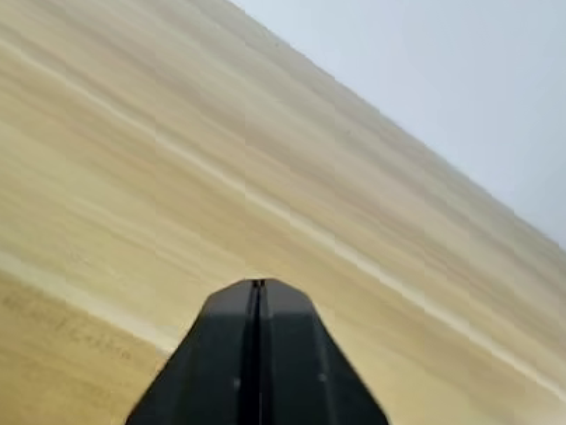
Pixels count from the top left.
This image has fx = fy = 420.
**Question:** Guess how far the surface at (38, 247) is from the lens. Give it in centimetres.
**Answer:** 12.9 cm.

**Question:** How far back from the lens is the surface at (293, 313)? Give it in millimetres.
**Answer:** 76 mm.

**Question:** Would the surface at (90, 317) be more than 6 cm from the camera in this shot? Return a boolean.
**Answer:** True

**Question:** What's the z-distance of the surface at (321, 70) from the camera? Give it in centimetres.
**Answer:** 62.6 cm.

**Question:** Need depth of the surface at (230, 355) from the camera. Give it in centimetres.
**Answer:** 6.5 cm.

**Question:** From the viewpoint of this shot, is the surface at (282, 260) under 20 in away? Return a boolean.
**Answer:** True

